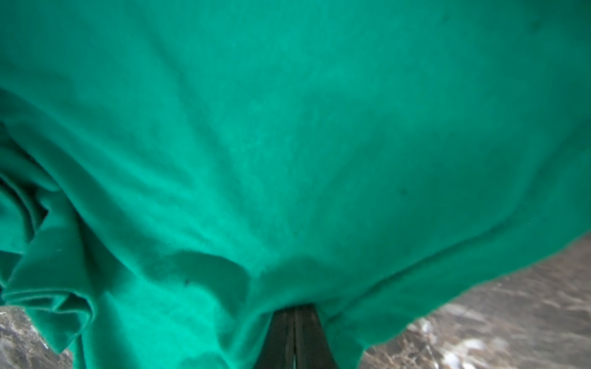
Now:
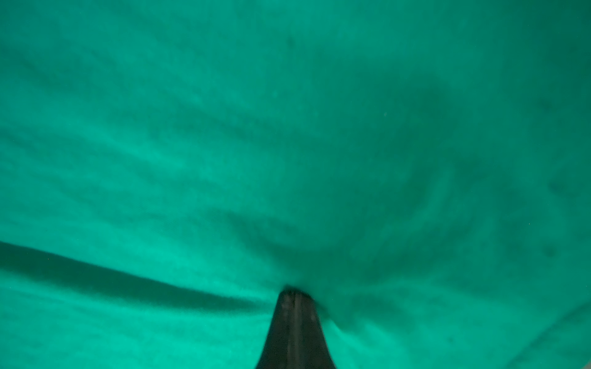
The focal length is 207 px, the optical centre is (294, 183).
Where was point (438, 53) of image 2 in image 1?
out of view
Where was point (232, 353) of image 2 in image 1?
[286, 217]
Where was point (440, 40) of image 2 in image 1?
out of view
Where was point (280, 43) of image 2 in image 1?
out of view
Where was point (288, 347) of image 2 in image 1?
on the gripper
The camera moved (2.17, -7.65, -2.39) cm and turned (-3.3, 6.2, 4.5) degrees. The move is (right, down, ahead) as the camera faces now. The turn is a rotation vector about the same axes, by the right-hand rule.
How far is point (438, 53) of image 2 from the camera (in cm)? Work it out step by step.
Same point in image 1: out of view, so can't triangulate
Estimated depth ≈ 6.2 cm
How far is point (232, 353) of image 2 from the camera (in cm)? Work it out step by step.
Same point in image 1: (286, 217)
Lens distortion: small, but non-square pixels can throw off triangulation
Estimated depth ≈ 11.1 cm
